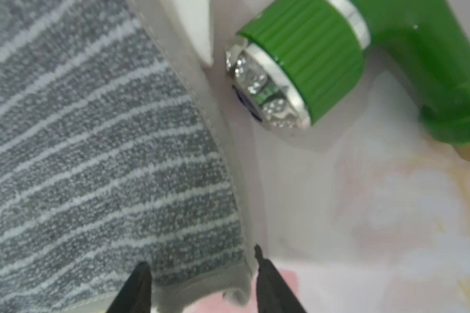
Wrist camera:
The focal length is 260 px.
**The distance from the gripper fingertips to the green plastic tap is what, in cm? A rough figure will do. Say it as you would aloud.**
eight centimetres

